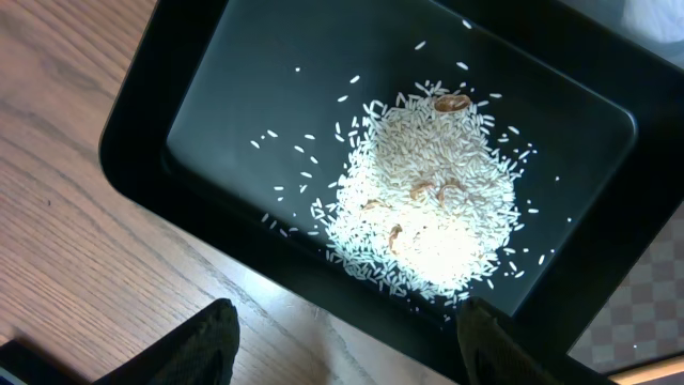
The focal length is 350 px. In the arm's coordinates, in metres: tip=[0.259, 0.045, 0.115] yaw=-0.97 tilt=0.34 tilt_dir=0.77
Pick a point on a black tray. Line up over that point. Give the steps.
Black tray: at (578, 102)
Where the gripper would land: (354, 223)
Error right in the picture ≈ 0.129 m
Error up in the picture ≈ 0.074 m
Picture right, in the arm's axes = (cos(yaw), sin(yaw)) = (cos(-0.97), sin(-0.97)) = (0.565, -0.825)
Picture up, in the arm's axes = (-sin(yaw), cos(yaw)) = (0.825, 0.565)
Move = error right * picture right + error up * picture up = 0.129 * (0.565, -0.825) + 0.074 * (0.825, 0.565) = (0.134, -0.065) m
Target = tip + move = (0.259, 0.045) + (0.134, -0.065) = (0.393, -0.020) m
Length of the move = sqrt(0.134^2 + (-0.065)^2) = 0.149 m
Lined up already (within 0.02 m)? 0.149 >= 0.02, so no
